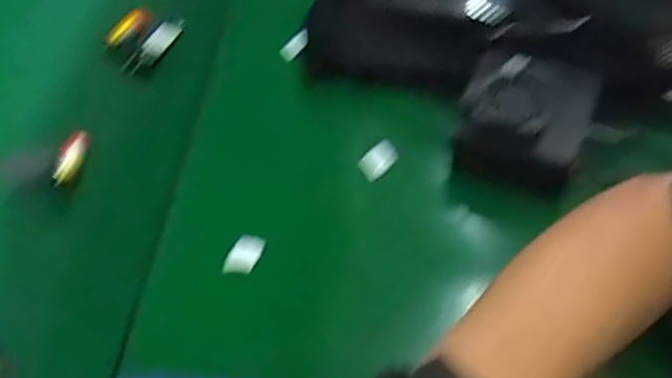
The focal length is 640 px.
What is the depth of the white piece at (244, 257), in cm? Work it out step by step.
Edges: (255, 235), (232, 273)
Actual size ≈ 2.8 cm
Apparent size = √((255 - 232)² + (273 - 235)²) = 44 px
Distance from the camera = focal length · actual size / apparent size = 640 · 2.8 / 44 = 40.7 cm
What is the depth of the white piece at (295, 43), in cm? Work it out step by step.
Edges: (281, 57), (307, 32)
Actual size ≈ 2.9 cm
Apparent size = √((307 - 281)² + (57 - 32)²) = 36 px
Distance from the camera = focal length · actual size / apparent size = 640 · 2.9 / 36 = 51.6 cm
